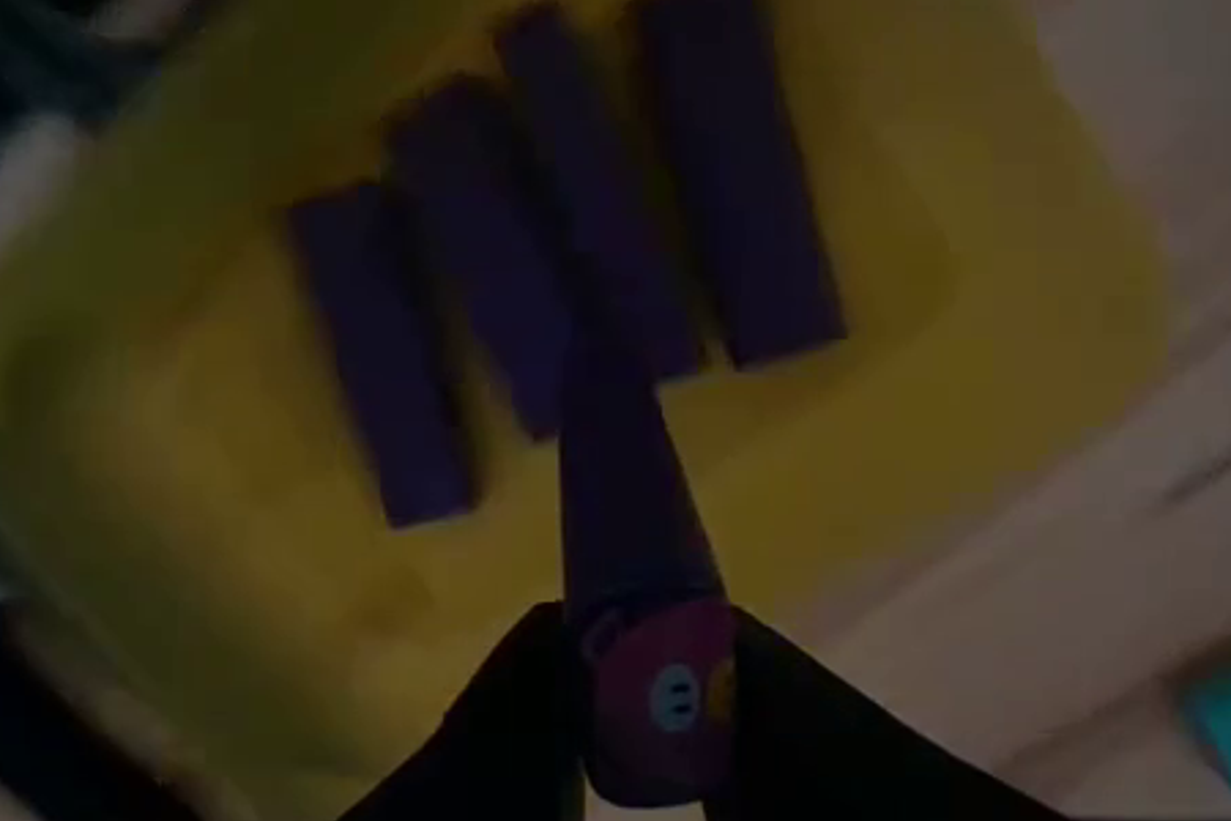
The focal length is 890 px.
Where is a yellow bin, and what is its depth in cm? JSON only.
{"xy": [127, 425], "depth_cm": 22.1}
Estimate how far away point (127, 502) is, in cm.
22.6
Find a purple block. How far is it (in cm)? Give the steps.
Pixel: (346, 223)
Endpoints: (336, 193), (436, 518)
Size in the image = sqrt((436 - 336)^2 + (518 - 193)^2) = 340 px
True size ≈ 7.3 cm
Depth = focal length * true size / size in the image = 890 * 7.3 / 340 = 19.1 cm
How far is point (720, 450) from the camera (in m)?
0.206
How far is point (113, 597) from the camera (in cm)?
22.9
